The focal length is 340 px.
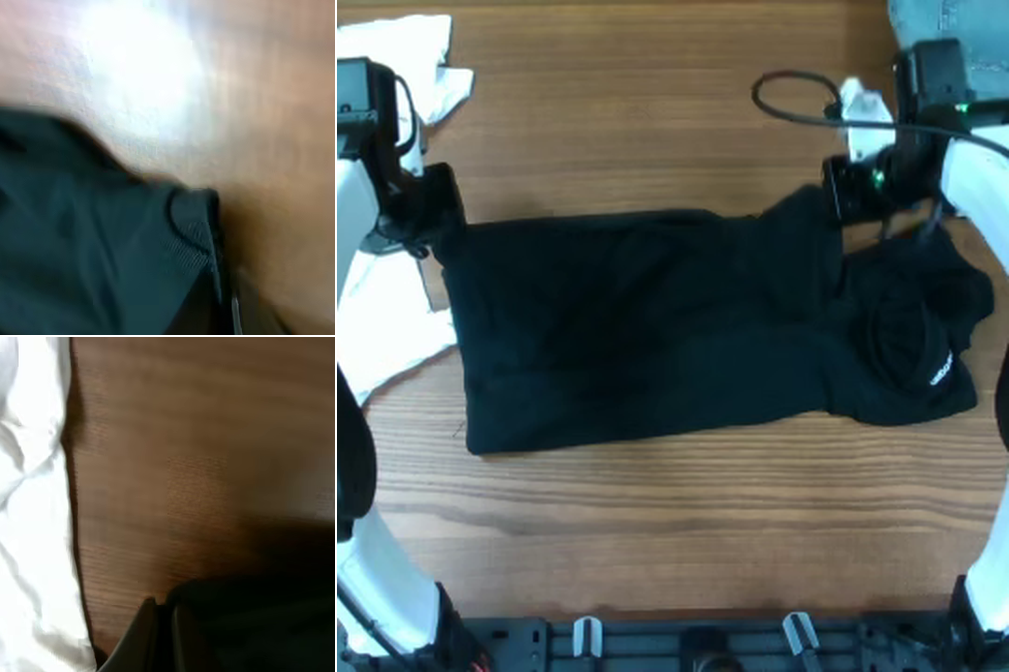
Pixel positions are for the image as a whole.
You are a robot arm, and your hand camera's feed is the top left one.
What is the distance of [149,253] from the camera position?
0.17 meters

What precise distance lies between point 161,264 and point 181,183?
4.0cm

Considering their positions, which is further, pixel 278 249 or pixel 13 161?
pixel 13 161

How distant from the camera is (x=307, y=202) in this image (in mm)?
132

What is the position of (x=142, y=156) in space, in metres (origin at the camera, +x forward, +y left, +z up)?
(0.170, 0.012, 0.005)

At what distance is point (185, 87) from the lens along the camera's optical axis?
0.507ft

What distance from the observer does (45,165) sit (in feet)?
0.66

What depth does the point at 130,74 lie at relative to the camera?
0.554 feet

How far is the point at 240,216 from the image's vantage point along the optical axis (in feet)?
0.48

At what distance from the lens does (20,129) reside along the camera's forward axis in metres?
0.21

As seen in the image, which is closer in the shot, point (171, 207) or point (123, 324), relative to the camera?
point (171, 207)

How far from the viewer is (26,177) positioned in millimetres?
206

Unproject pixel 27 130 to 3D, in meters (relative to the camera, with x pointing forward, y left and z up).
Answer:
(0.207, 0.079, 0.021)

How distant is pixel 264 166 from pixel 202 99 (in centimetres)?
4.2

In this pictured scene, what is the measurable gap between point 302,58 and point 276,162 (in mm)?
44

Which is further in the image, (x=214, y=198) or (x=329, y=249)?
(x=214, y=198)

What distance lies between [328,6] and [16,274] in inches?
8.83

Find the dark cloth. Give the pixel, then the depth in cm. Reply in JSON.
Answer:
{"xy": [30, 231], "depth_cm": 21.5}
